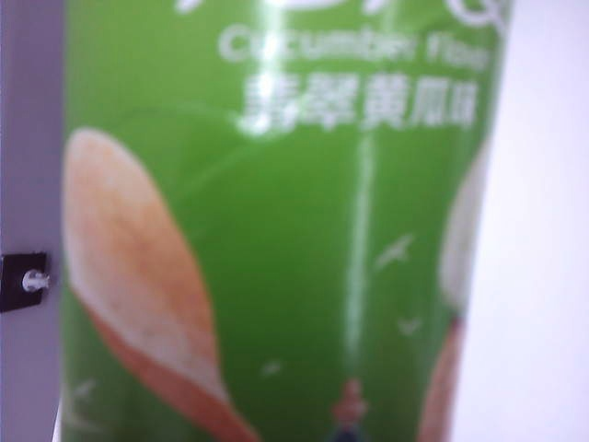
<question>Let me know the depth of point (x=496, y=389). Answer in centimeters. No need to be exact.</question>
<answer>~24 cm</answer>
<question>From the camera, how far is point (x=496, y=386) in centimeters? No need to be exact.</question>
<answer>~24 cm</answer>
<question>closest to cam between point (x=3, y=123) and point (x=518, y=291)?</question>
<answer>point (x=518, y=291)</answer>
<question>Measured from the camera, is point (x=505, y=404) farther than point (x=5, y=199)? Answer yes or no.</question>
<answer>no</answer>
<question>Point (x=491, y=349) — depth in centimeters? No need to be exact.</question>
<answer>~24 cm</answer>
